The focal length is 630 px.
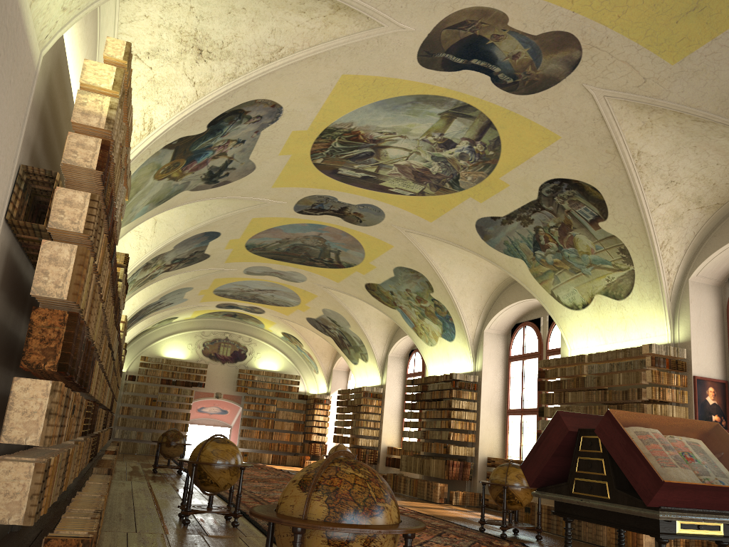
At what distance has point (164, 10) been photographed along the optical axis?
816cm

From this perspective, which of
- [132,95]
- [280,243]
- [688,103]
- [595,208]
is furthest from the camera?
[280,243]

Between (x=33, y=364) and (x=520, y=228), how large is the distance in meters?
11.8

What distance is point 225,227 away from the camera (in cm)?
1757

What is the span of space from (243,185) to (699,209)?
946 centimetres

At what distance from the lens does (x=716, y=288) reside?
12.9 metres

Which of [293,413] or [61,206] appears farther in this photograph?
[293,413]

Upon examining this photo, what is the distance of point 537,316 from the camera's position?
18.9 meters

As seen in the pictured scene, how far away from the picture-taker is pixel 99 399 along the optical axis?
456 inches

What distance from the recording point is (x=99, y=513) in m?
6.49

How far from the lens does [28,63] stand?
14.8ft

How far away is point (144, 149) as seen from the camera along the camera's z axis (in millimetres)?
9412

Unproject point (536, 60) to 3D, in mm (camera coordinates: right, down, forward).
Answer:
(2663, -3498, 9776)

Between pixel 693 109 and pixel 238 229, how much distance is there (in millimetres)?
12182

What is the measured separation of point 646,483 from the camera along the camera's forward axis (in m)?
4.86

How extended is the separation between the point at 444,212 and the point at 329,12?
7.75 m

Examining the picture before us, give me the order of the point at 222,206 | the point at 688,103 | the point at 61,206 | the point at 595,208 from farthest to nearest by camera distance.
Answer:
the point at 222,206
the point at 595,208
the point at 688,103
the point at 61,206

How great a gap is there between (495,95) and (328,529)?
8.74 meters

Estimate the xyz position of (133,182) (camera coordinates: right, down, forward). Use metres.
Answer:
(-3.79, -1.70, 10.35)

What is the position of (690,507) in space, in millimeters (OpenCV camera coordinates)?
(2553, 1734, 4948)

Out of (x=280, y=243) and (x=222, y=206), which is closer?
(x=222, y=206)

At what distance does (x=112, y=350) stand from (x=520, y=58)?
10074mm

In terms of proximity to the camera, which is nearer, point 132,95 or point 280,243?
point 132,95
